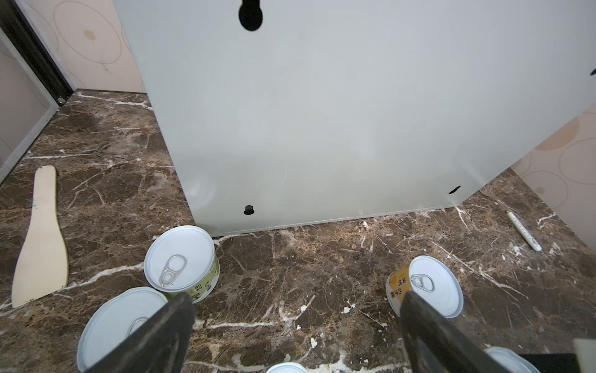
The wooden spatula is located 0.363m from the end effector's fingertips.
